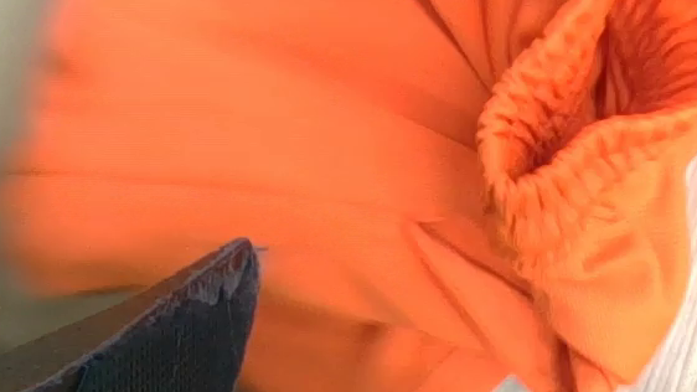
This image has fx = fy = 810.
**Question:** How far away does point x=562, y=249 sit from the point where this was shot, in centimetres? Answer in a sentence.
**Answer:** Point x=562, y=249 appears at a camera distance of 21.0 cm.

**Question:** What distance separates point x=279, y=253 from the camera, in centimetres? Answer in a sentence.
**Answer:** The depth of point x=279, y=253 is 23.6 cm.

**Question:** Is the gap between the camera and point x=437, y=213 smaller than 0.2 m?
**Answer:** no

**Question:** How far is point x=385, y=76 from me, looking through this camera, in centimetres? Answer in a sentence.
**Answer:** Point x=385, y=76 appears at a camera distance of 24.8 cm.

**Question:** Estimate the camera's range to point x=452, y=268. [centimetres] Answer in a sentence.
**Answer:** In camera coordinates, point x=452, y=268 has a depth of 24.1 cm.

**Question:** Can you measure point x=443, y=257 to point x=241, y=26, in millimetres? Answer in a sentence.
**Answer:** A straight line from point x=443, y=257 to point x=241, y=26 would be 92 mm long.

